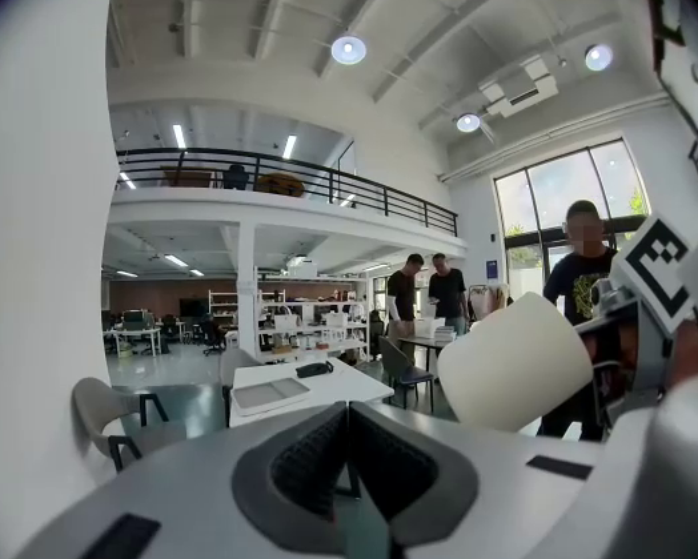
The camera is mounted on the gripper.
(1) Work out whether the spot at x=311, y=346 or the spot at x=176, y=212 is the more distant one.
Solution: the spot at x=311, y=346
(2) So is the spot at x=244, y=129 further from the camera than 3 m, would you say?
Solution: yep
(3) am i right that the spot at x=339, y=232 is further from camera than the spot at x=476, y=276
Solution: nope
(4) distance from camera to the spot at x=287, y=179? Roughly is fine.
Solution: about 3.4 m
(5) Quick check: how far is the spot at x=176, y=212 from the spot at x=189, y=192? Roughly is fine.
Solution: about 0.3 m
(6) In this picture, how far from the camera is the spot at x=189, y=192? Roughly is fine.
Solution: about 2.3 m
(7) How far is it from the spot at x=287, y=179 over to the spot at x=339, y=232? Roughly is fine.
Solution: about 1.4 m
